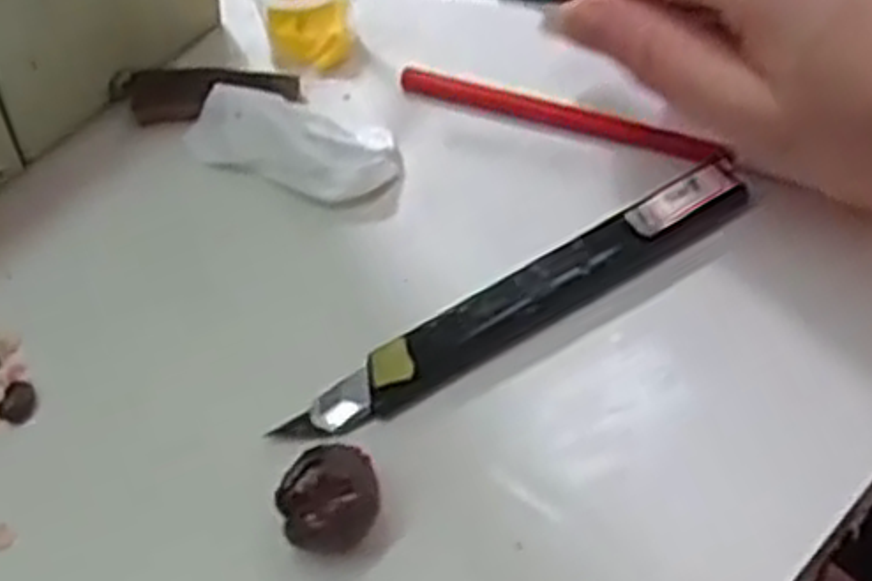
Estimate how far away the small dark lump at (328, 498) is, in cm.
28.0
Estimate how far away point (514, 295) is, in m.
0.308
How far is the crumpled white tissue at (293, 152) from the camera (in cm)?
34.1
